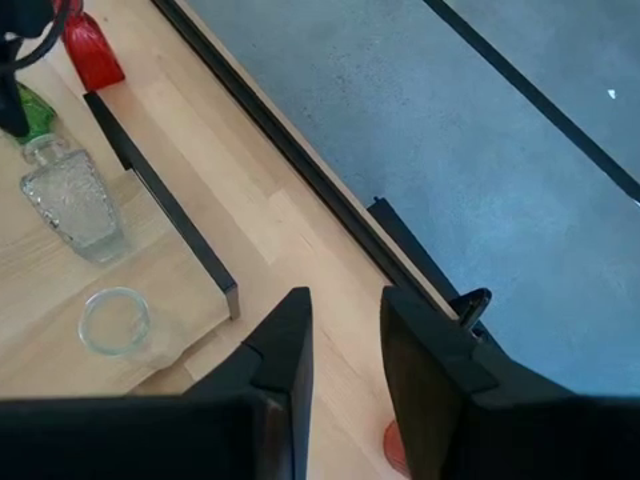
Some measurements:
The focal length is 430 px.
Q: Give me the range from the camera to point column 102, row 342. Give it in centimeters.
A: 41.1 cm
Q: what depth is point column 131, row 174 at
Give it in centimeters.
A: 46.6 cm
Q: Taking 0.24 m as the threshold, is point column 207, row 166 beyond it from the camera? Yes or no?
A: yes
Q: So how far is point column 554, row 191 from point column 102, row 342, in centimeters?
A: 163.1 cm
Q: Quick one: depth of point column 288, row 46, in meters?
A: 1.642 m
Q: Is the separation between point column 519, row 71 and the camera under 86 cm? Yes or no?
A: no
